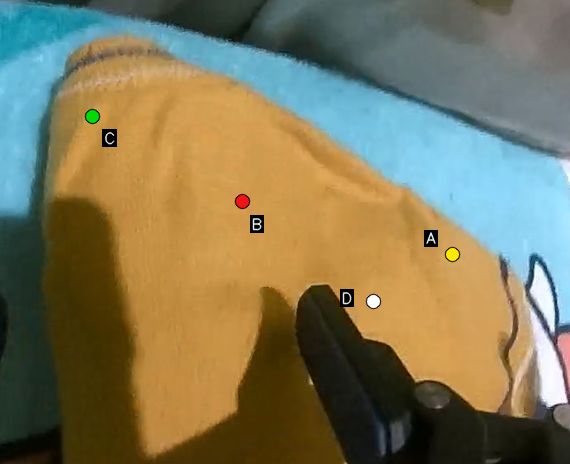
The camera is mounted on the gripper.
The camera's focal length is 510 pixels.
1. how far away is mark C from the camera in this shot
13.6 cm
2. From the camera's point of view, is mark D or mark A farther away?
Mark A
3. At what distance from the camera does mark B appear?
14.5 cm
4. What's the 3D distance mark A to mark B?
9.3 cm
